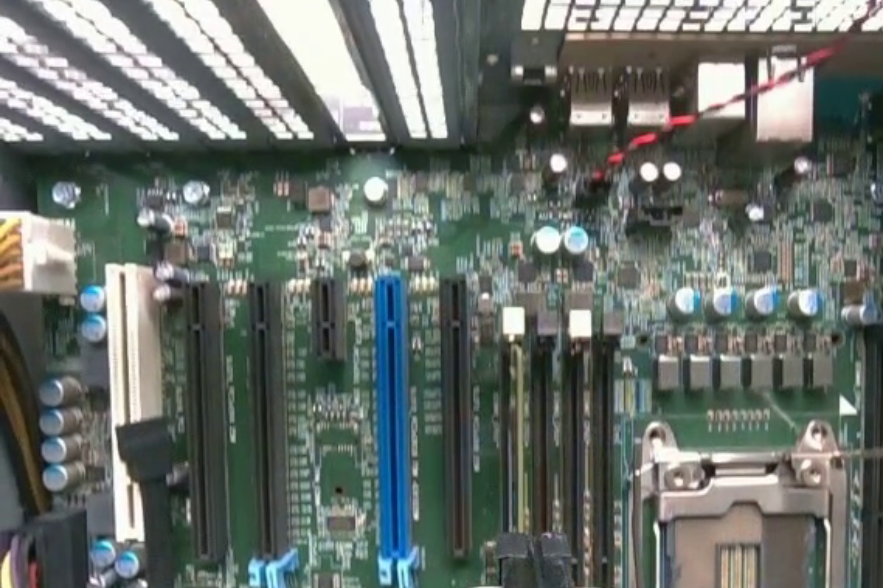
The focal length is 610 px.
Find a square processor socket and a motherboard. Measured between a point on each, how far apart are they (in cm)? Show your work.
Square processor socket: pixel (753, 522), depth: about 20.8 cm
Motherboard: pixel (408, 359), depth: about 20.5 cm
Offset in the image plane: about 13.0 cm
Depth offset = 20.8 - 20.5 = 0.3 cm
Total distance = sqrt(offset in the image plane^2 + depth offset^2) = sqrt(13.0^2 + 0.3^2) = 13.0 cm
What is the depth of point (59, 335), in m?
0.201
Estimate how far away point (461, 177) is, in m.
0.204
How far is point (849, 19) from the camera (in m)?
0.162
